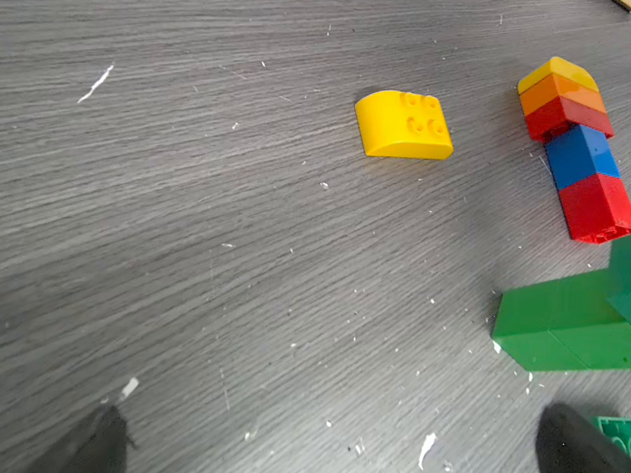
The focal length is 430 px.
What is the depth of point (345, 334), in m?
0.199
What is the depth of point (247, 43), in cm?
23.4
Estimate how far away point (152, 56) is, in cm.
20.3
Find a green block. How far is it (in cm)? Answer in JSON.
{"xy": [559, 327], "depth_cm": 20.8}
